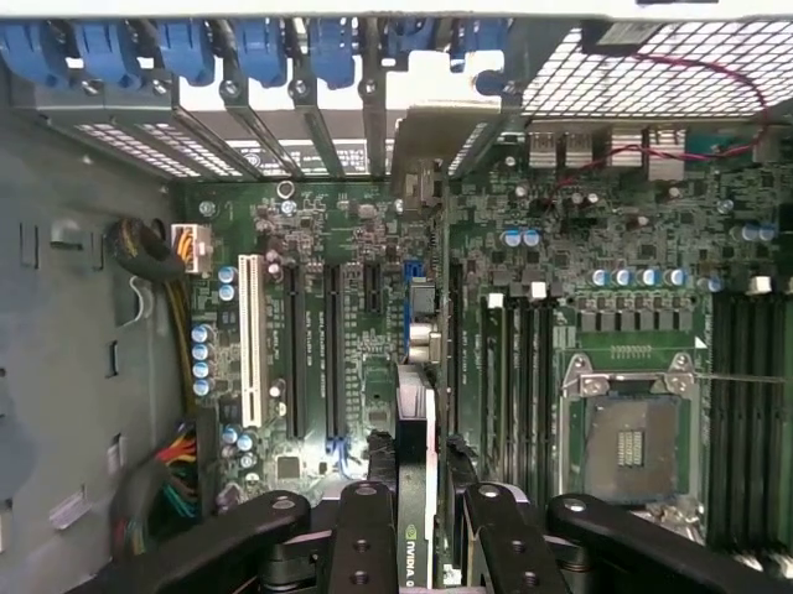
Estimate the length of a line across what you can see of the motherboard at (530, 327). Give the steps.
Physical span ~ 27.5 cm
Opposite edges: (195, 324), (719, 330)
Span in pixels = sqrt((719 - 195)**2 + (330 - 324)**2) = 524 px
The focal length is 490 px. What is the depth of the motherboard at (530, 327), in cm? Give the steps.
Distance from the camera = focal length * physical span / span in pixels = 490 * 27.5 / 524 = 25.7 cm
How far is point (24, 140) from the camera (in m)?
0.15
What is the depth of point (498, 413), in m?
0.26
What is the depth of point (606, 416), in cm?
25.7
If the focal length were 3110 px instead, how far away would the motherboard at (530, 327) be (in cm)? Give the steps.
Distance from the camera = focal length * physical span / span in pixels = 3110 * 27.5 / 524 = 163.2 cm
